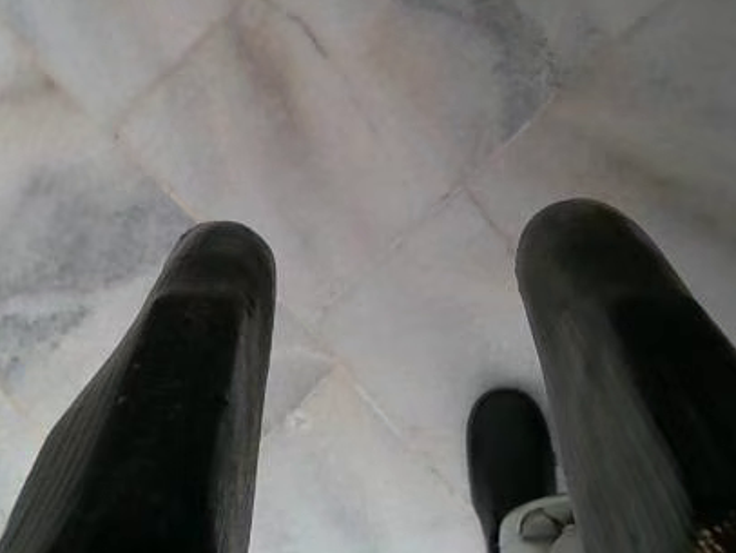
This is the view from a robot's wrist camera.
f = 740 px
Prompt: depth from camera for the marble floor at (310, 93)
Answer in a sentence.
Response: Its depth is about 67.3 cm.

Prompt: Need depth of point (495, 29) from the camera. Tell me briefly.
Response: Around 65.8 cm.

Prompt: Say how far point (58, 310) is from the marble floor at (310, 93). Tell me briefly.
Response: Straight line: 31.0 cm.

